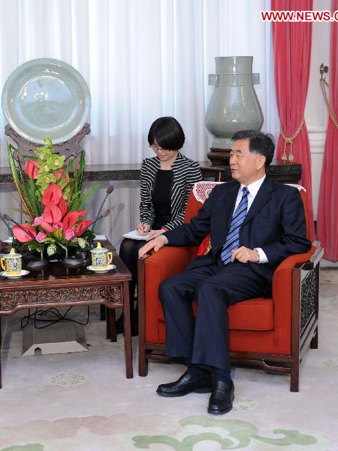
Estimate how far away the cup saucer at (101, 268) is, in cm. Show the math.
Edge pixels: (86, 268), (116, 267)
True span ≈ 12.7 cm
Apparent span = sqrt((116 - 86)^2 + (268 - 267)^2) = 30 px
Focal length ≈ 770 px
Depth = focal length * true span / apparent span = 770 * 12.7 / 30 = 326.0 cm
